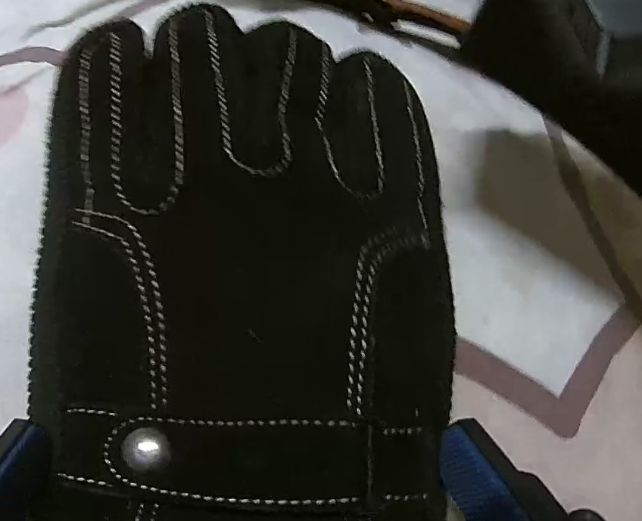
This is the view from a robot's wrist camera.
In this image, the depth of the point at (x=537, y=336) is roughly 14.7 centimeters.
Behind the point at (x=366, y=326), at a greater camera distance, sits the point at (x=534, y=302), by 3.8 centimeters.
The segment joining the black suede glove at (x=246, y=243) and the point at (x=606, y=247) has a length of 14.9 centimeters.
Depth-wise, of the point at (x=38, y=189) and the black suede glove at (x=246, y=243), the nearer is the black suede glove at (x=246, y=243).
